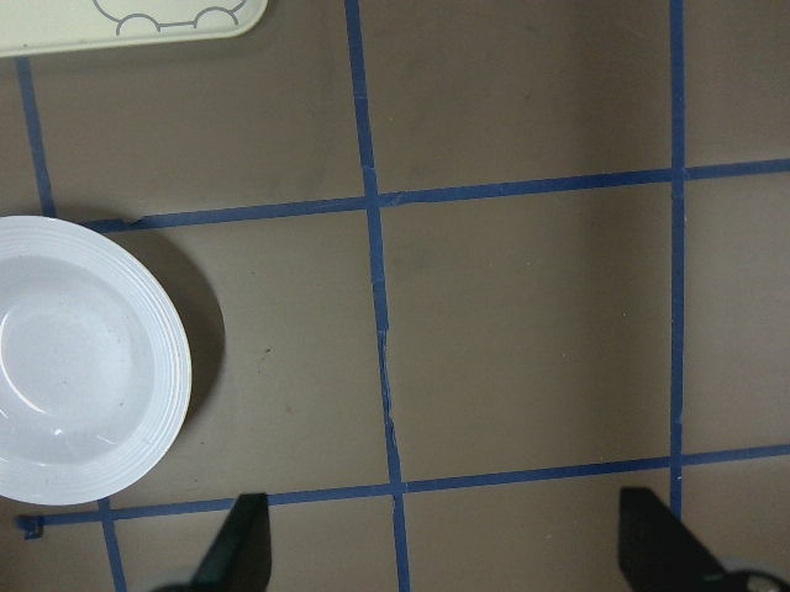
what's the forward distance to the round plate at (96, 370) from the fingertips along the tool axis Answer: 11.5 in
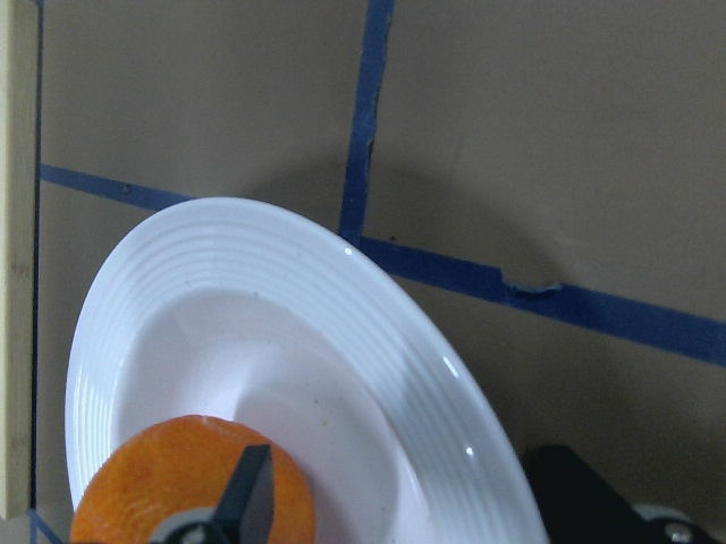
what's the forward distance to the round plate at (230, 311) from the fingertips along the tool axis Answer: 0.9 in
